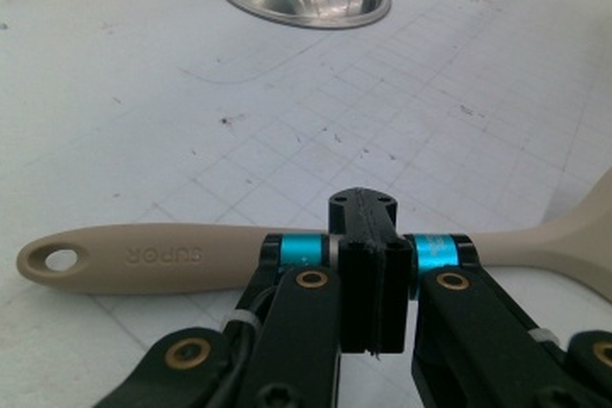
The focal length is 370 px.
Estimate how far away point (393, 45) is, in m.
0.27
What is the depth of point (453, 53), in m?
0.28
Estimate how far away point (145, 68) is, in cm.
20.9
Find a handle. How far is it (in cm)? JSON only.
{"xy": [133, 259], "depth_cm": 11.8}
